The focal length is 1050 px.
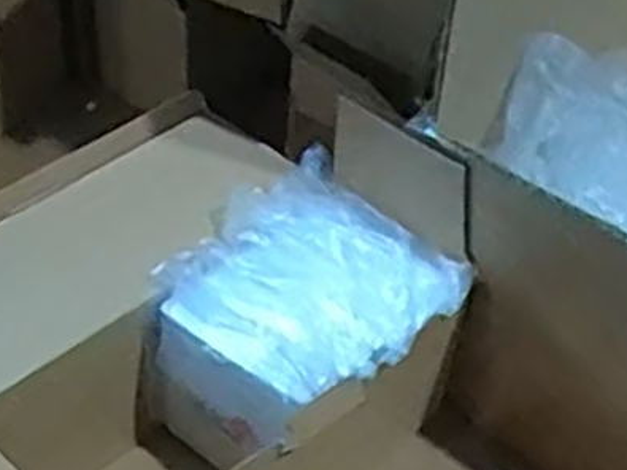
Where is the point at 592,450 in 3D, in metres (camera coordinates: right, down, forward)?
(0.124, 0.098, 0.491)

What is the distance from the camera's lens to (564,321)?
470 millimetres

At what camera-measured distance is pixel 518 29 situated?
0.487 metres

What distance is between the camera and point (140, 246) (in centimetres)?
48.3

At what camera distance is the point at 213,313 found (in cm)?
46.0

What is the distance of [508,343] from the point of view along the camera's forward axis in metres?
0.494

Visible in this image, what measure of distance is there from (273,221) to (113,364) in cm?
9.8

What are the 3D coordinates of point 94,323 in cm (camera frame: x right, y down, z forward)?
(-9.6, 3.8, 45.0)

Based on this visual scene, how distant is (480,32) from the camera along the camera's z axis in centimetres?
46.5

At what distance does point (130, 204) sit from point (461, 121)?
0.156m

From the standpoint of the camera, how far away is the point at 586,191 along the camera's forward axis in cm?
50.4

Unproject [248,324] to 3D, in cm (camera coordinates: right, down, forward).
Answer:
(-2.9, 3.9, 45.7)

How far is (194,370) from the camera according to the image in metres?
0.459

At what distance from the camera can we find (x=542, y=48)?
494 millimetres
